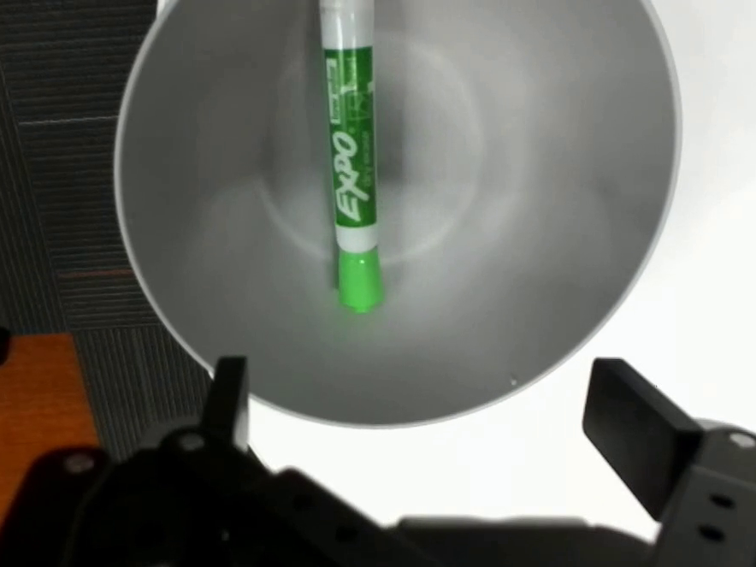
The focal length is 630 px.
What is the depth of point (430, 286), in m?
0.265
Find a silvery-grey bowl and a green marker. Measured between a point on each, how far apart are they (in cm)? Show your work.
Silvery-grey bowl: pixel (540, 222), depth ≈ 24.1 cm
Green marker: pixel (355, 144), depth ≈ 22.9 cm
Gap across the image ≈ 7.7 cm
Depth gap = 24.1 - 22.9 = 1.2 cm
Total distance = √(gap across the image² + depth gap²) = √(7.7² + 1.2²) = 7.8 cm
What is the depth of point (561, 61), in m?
0.215
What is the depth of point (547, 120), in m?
0.233
